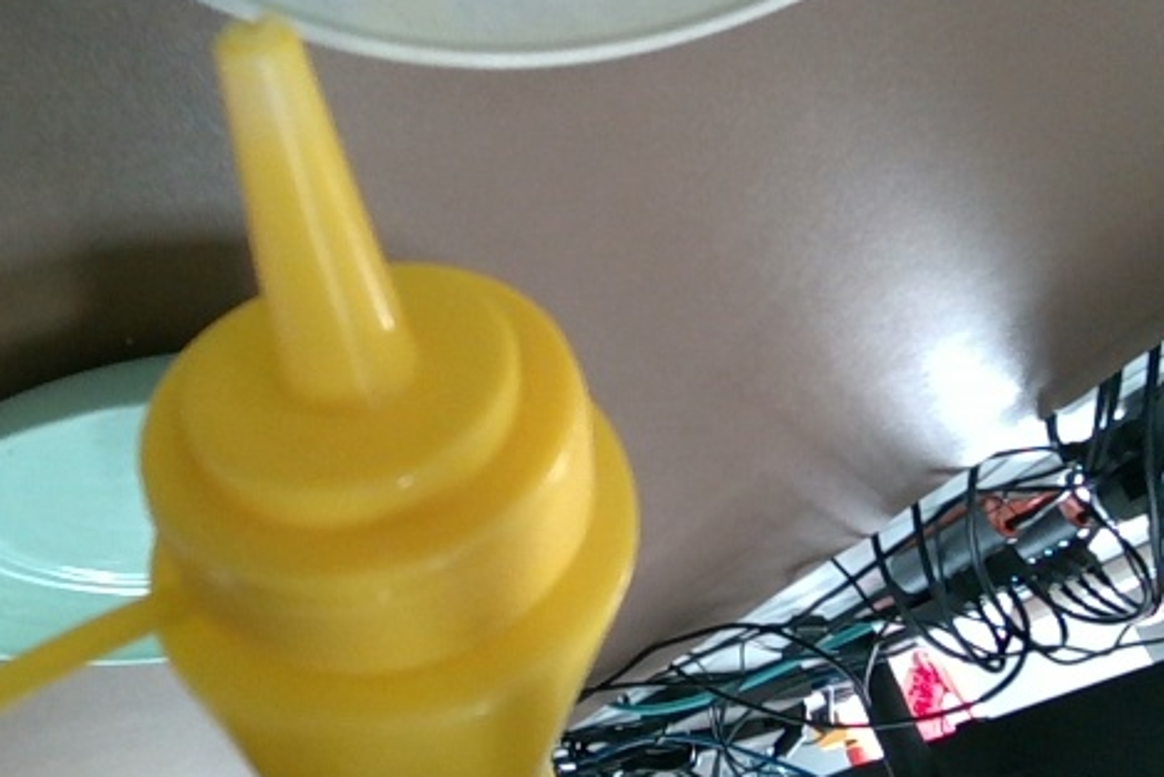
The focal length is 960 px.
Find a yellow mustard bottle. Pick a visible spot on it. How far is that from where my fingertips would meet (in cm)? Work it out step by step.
Where the fingertips would meet: at (479, 763), depth ≈ 16.4 cm
Yellow mustard bottle: at (390, 490), depth ≈ 7.9 cm
Ahead = object depth - fingertip depth = 7.9 - 16.4 = -8.5 cm
Right of the fingertips ≈ -0.2 cm
Down from the fingertips ≈ -5.3 cm
Distance = √(ahead² + right² + down²) = √((-8.5)² + (-0.2)² + (-5.3)²) = 10.0 cm
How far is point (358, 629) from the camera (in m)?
0.080
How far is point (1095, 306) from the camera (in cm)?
40.3
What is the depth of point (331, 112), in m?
0.201
